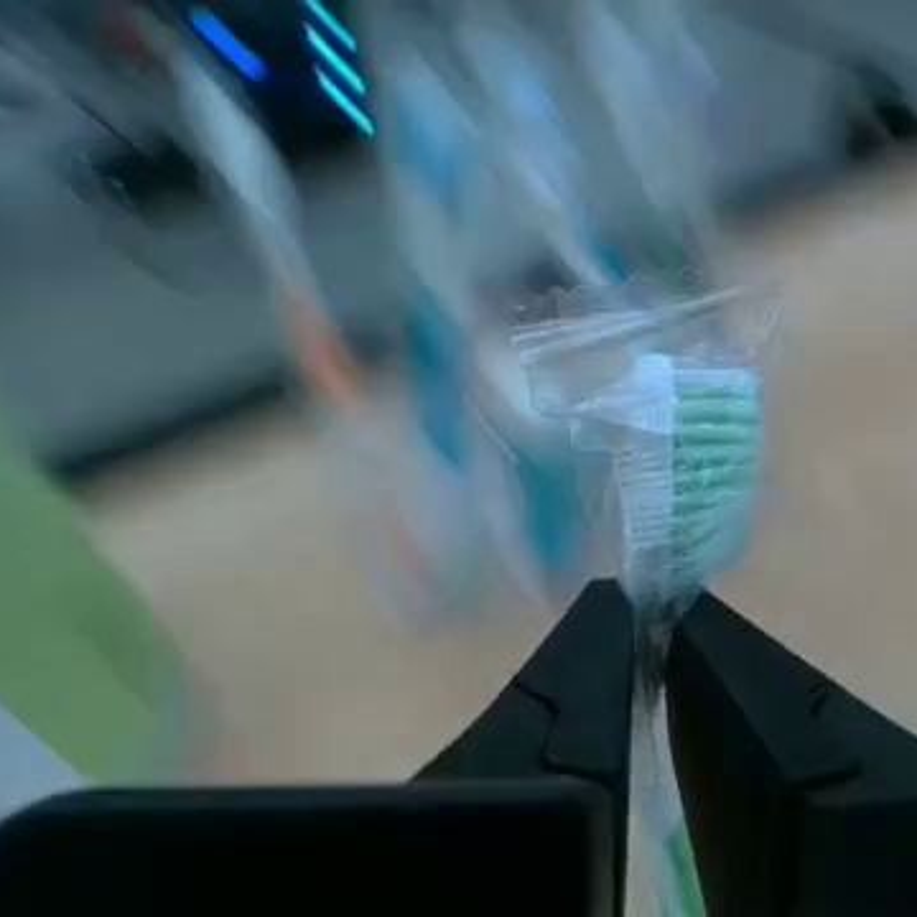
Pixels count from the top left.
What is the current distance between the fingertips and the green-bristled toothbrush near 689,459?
0.02 metres
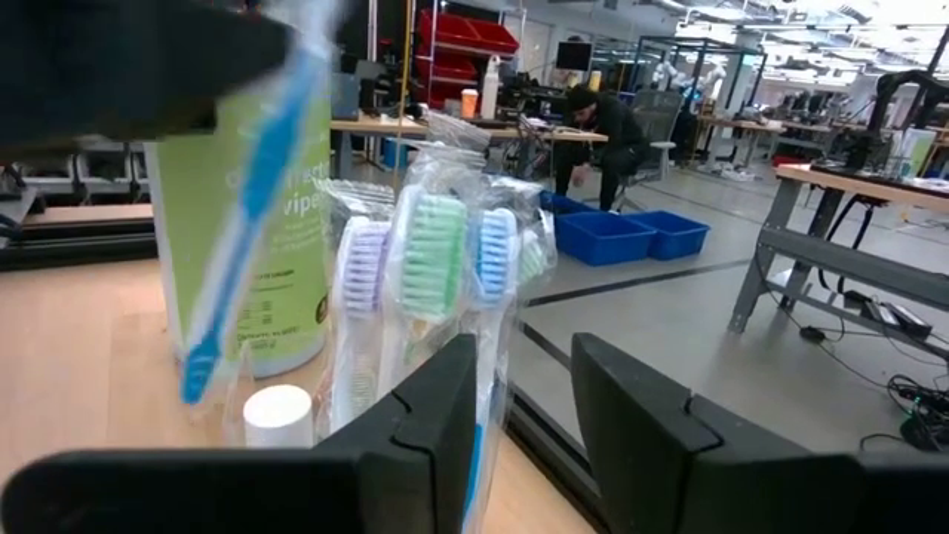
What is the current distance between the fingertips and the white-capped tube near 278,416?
0.10 metres
